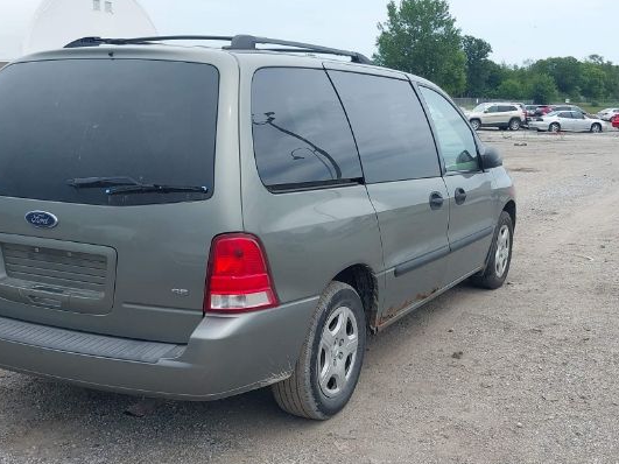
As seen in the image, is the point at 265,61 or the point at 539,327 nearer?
the point at 265,61

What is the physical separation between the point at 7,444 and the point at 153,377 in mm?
1006

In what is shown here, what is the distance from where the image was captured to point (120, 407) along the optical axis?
431cm

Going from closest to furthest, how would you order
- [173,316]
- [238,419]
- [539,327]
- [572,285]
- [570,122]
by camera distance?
[173,316] → [238,419] → [539,327] → [572,285] → [570,122]

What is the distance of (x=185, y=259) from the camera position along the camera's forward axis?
3.43 meters

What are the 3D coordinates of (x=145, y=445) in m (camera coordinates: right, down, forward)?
(-0.83, 1.08, 3.85)

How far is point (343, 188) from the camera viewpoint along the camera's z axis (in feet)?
13.9

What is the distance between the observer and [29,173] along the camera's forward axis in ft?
12.3

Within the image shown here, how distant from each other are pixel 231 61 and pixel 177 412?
192 cm

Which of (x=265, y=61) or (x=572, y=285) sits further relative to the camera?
(x=572, y=285)

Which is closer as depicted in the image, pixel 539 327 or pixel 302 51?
pixel 302 51

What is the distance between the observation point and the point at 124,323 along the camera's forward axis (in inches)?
140

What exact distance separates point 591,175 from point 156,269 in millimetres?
16535

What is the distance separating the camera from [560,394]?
4553 millimetres

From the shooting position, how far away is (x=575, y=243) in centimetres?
949

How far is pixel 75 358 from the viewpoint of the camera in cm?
352

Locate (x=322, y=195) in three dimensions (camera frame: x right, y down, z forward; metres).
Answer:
(0.07, -0.19, 4.01)

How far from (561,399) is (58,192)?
3035mm

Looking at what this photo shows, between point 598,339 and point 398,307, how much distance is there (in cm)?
180

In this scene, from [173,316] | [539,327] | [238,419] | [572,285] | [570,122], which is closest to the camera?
[173,316]

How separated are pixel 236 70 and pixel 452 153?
255 cm

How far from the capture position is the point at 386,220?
453cm

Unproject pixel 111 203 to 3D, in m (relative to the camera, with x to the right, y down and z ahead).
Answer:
(-0.89, -0.12, 3.51)
